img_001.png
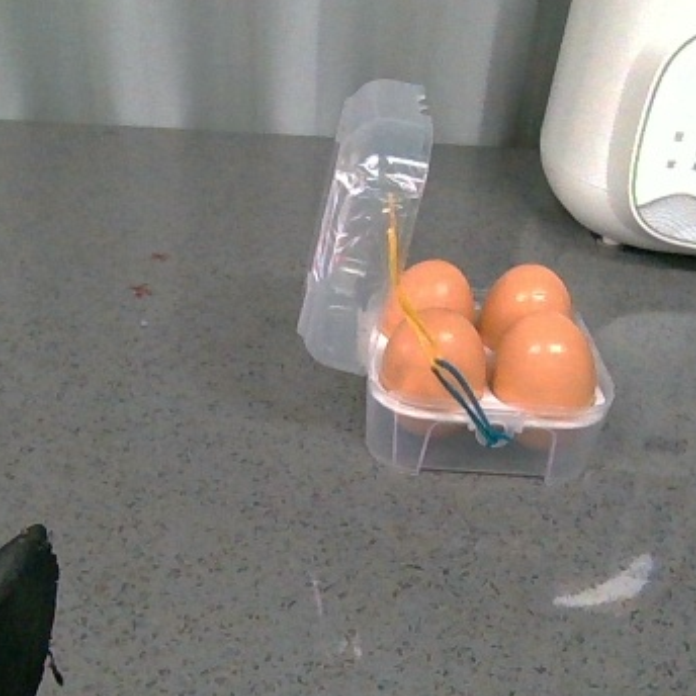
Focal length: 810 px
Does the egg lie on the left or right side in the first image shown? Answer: right
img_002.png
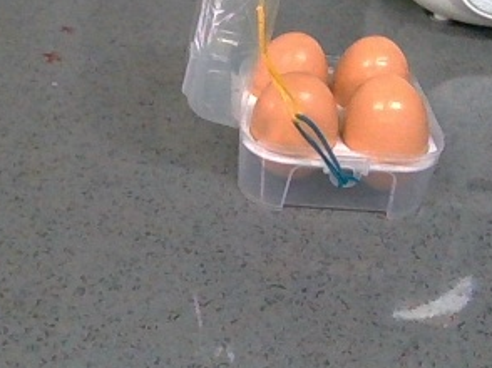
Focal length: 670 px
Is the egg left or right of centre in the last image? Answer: right
